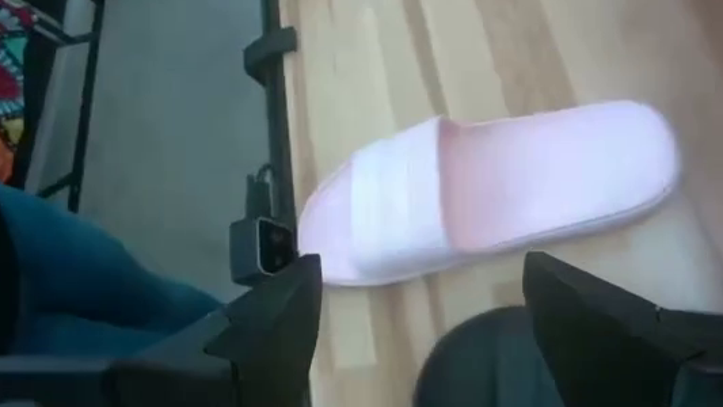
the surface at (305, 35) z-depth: 0.440m
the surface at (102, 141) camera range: 2.032m
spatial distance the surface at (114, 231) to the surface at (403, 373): 1.810m
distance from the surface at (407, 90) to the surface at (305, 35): 0.137m
